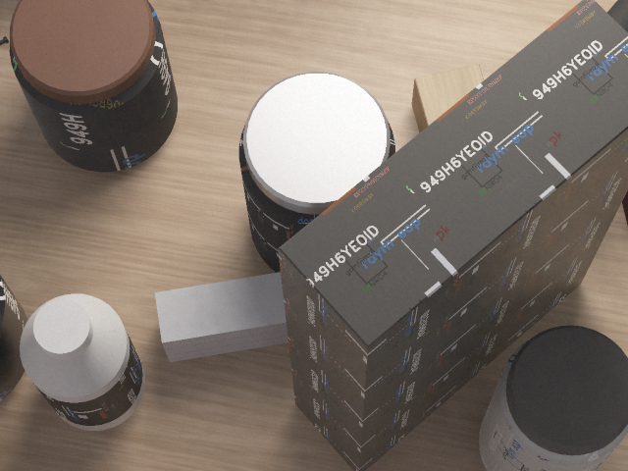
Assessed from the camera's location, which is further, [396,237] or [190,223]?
[190,223]

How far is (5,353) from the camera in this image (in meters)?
0.90

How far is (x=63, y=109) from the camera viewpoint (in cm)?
90.1

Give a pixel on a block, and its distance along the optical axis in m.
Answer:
[222,317], 0.915 m

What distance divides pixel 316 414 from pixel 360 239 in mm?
258

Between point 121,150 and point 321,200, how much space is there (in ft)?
0.58

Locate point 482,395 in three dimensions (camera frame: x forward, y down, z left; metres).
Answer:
(0.944, 0.097, -0.101)

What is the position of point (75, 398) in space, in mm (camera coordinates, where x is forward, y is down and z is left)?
(860, 90, 131)

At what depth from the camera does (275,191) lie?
83.8 centimetres

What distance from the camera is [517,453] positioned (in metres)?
0.83

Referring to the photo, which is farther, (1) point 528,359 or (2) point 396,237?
(1) point 528,359

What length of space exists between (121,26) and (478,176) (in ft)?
1.00

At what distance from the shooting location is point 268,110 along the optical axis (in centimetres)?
85.3

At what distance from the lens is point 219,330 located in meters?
0.91

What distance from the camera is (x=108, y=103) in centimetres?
90.0

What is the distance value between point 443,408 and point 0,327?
267mm

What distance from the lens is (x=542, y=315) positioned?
37.41 inches

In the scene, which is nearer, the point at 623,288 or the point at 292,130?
the point at 292,130
